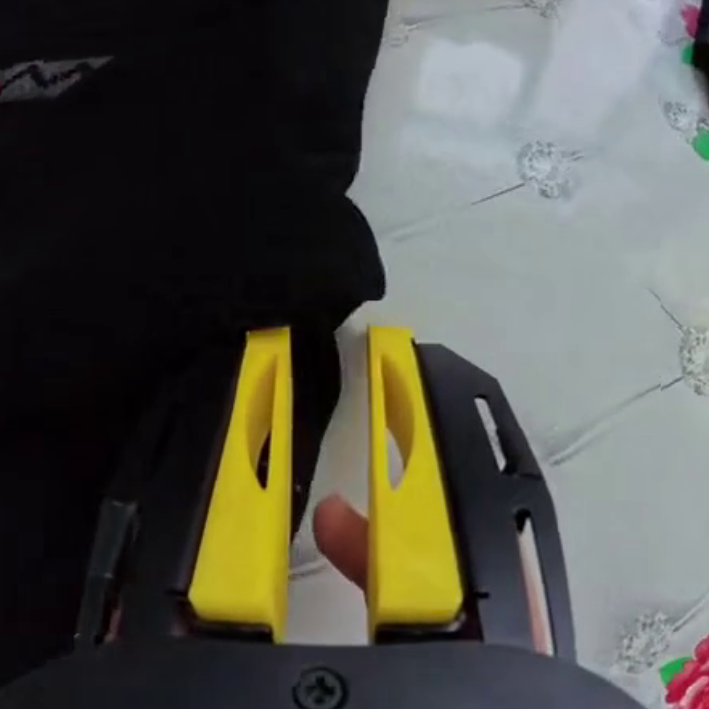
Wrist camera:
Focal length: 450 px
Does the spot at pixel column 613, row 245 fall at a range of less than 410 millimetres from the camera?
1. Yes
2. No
1.
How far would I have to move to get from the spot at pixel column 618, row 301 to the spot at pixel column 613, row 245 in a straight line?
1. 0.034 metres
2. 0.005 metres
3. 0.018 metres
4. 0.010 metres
1.
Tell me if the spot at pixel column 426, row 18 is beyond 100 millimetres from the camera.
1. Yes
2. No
1.
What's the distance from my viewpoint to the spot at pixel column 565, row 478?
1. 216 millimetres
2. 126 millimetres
1.
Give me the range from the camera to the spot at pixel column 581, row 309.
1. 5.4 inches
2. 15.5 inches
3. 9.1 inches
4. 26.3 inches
3.
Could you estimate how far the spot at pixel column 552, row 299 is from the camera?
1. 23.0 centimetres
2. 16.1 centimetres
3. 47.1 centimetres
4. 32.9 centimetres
1.
